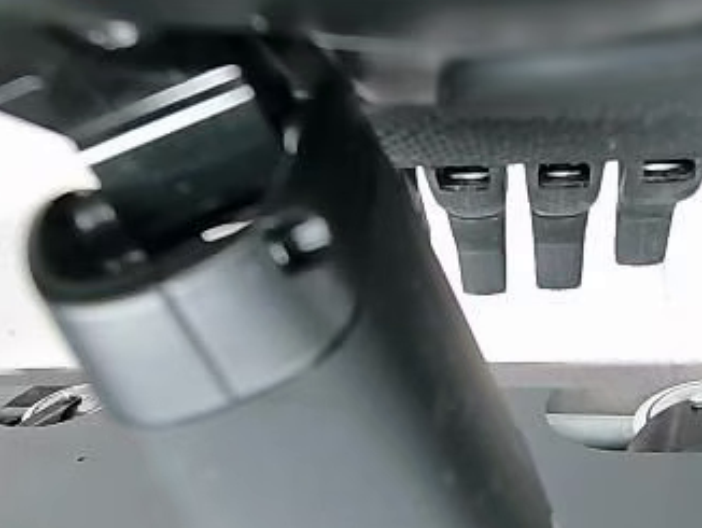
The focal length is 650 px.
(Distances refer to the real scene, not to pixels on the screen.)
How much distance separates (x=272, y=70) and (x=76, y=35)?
15 mm

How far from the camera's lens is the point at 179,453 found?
58 mm

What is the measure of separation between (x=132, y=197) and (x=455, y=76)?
0.100 ft

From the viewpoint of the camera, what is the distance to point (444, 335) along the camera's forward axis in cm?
6.9

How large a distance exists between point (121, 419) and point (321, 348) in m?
0.017

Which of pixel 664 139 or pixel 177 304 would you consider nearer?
pixel 177 304

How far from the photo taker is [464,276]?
183 millimetres

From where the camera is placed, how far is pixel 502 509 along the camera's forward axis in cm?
7.0

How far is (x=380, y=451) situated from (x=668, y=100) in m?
0.045

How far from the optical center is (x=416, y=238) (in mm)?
70

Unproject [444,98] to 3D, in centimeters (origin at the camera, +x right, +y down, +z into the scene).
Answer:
(1.0, -1.7, 6.8)

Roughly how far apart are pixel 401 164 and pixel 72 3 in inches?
1.73

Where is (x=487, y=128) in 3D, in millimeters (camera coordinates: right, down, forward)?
(16, -16, 76)

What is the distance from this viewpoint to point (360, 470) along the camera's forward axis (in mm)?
60

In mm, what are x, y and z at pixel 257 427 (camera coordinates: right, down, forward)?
(-8, 14, 58)

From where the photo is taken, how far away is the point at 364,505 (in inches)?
2.39

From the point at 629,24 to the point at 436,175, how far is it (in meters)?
0.063

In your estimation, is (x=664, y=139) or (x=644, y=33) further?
(x=664, y=139)

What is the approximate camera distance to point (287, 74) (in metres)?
0.060

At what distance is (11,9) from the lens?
5.9 centimetres
